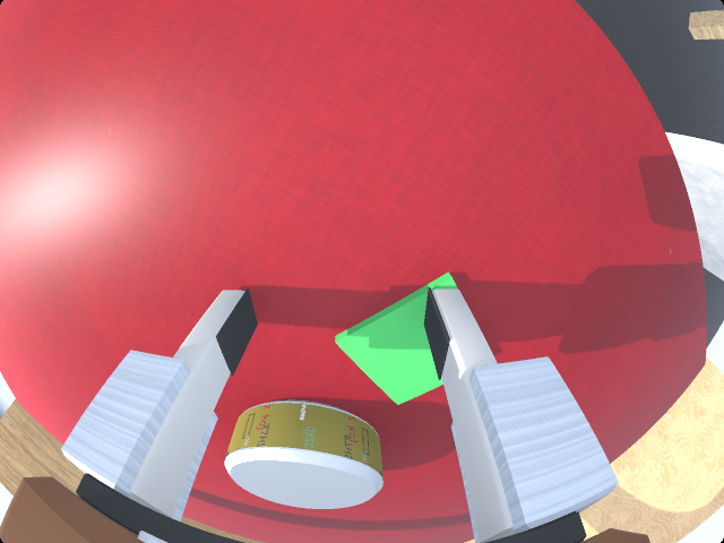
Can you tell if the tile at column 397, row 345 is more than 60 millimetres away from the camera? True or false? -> true
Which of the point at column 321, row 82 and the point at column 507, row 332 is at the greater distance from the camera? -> the point at column 507, row 332
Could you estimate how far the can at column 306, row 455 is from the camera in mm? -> 98 millimetres
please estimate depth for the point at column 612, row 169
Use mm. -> 79 millimetres
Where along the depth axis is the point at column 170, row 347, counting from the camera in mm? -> 113 millimetres
